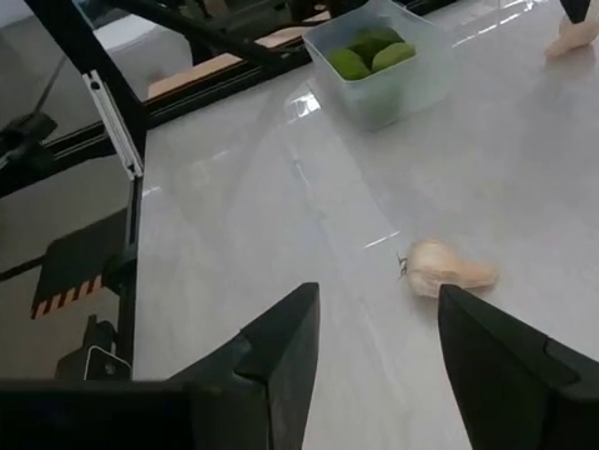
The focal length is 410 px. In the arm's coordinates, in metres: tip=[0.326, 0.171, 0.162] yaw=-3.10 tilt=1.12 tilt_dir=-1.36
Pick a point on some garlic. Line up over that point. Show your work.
Garlic: pixel (434, 268)
Going straight down, the gripper lands at: (461, 449)
Error right in the image ≈ 0.005 m, ignoring height (the point only appears left of the landing spot because of the viewpoint)
Error up in the image ≈ 0.101 m
Image right, in the arm's axes = (cos(yaw), sin(yaw)) = (cos(-3.10), sin(-3.10)) = (-0.999, -0.042)
Image up, in the arm's axes = (-sin(yaw), cos(yaw)) = (0.042, -0.999)
Move = error right × image right + error up × image up = 0.005 × (-0.999, -0.042) + 0.101 × (0.042, -0.999) = (-0.001, -0.101) m
Goal = tip + move = (0.326, 0.171) + (-0.001, -0.101) = (0.325, 0.070) m
Length of the move = √((-0.001)² + (-0.101)²) = 0.101 m
Lined up before moving (within 0.02 m)? 0.101 ≥ 0.02, so no
